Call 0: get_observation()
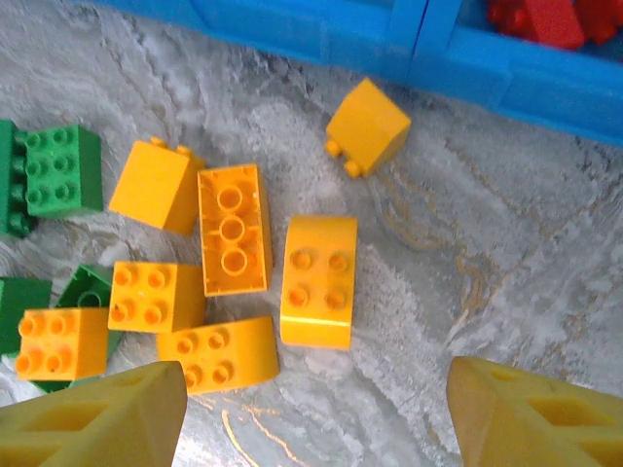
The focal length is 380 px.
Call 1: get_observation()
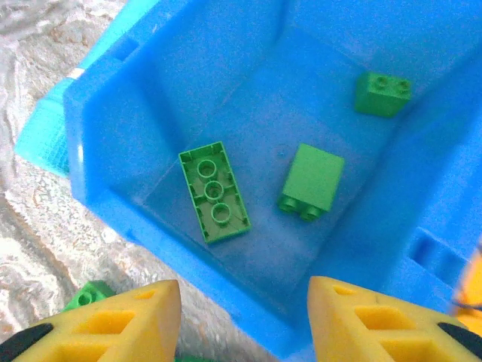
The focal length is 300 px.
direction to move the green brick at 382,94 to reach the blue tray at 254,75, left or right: left
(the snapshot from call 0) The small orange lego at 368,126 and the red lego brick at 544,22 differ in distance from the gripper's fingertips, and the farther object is the red lego brick.
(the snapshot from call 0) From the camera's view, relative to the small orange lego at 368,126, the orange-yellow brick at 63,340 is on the left.
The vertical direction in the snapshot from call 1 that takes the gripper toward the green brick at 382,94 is up.
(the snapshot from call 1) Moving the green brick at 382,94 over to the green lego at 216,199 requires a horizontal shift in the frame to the left.
